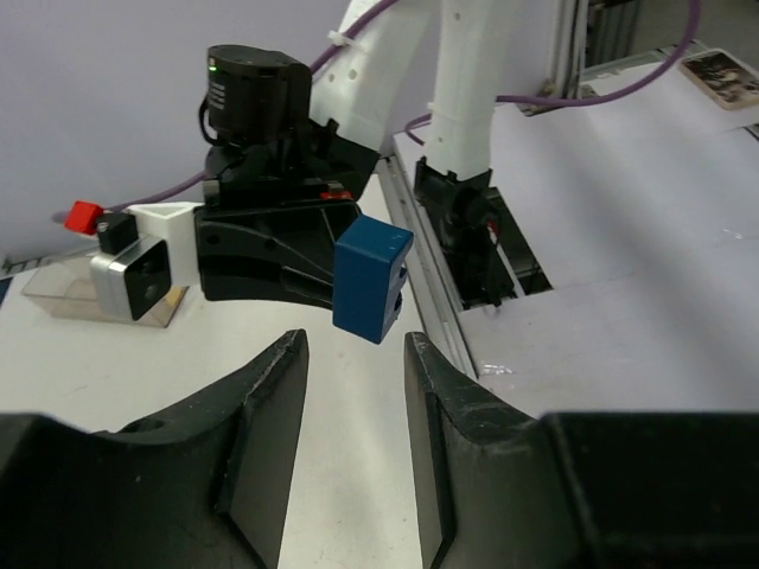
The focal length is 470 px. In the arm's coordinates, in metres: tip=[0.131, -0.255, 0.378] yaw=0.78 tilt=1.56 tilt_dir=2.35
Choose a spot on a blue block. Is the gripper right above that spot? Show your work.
Blue block: pixel (372, 249)
Going straight down, the gripper lands at: (446, 550)
Error right in the image ~ -0.001 m
Error up in the image ~ 0.071 m
Image right, in the arm's axes = (cos(yaw), sin(yaw)) = (cos(0.78), sin(0.78)) = (0.711, 0.703)
Image up, in the arm's axes = (-sin(yaw), cos(yaw)) = (-0.703, 0.711)
Move = error right * image right + error up * image up = -0.001 * (0.711, 0.703) + 0.071 * (-0.703, 0.711) = (-0.051, 0.050) m
New position = tip + move = (0.131, -0.255) + (-0.051, 0.050) = (0.080, -0.205) m
Distance to move = sqrt((-0.051)**2 + 0.050**2) = 0.071 m
Lined up (within 0.02 m)? 0.071 >= 0.02, so no
